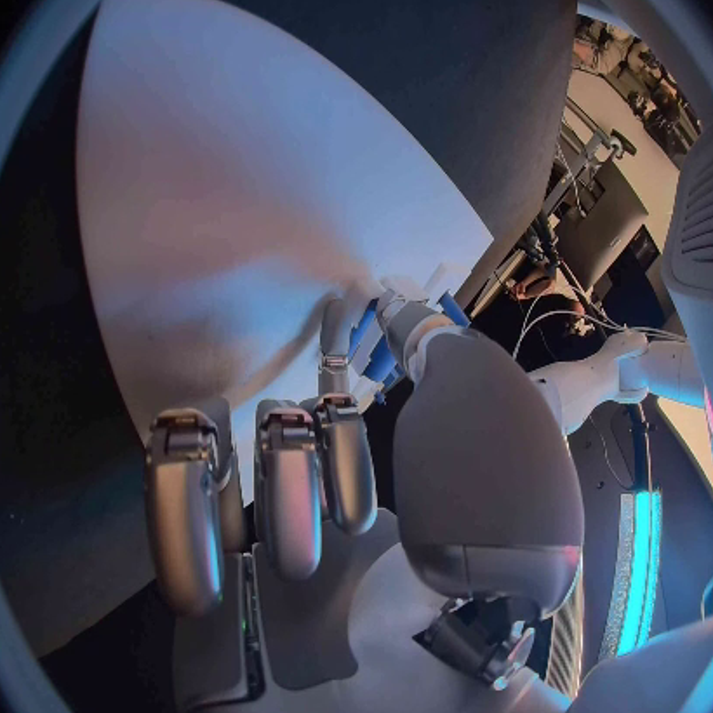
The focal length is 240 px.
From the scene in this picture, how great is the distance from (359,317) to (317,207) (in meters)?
0.062

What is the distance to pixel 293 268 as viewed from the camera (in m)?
0.088

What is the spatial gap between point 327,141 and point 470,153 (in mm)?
105

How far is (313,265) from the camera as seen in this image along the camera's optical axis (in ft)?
0.310

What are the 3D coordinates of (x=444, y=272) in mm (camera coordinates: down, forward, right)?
(-65, 209, 83)

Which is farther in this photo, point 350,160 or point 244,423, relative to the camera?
point 244,423

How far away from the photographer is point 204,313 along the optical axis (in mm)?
70

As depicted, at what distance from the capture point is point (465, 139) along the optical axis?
101mm

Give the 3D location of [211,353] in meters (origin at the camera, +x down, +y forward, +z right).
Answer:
(-0.002, 0.083, -0.057)

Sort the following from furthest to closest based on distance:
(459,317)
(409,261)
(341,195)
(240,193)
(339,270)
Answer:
(459,317) > (409,261) > (339,270) > (341,195) > (240,193)

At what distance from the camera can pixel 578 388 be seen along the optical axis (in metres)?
0.290

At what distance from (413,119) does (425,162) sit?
24 millimetres

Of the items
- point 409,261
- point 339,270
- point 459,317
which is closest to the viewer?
point 339,270

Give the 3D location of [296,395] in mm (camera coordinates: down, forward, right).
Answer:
(23, 173, -45)

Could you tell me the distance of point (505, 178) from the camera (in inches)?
6.93

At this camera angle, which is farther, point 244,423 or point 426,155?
point 244,423

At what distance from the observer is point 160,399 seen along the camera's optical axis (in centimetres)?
7.4

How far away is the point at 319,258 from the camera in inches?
3.71

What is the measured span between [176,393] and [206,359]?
0.060 feet

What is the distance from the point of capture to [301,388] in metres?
0.172

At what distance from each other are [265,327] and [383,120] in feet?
0.262
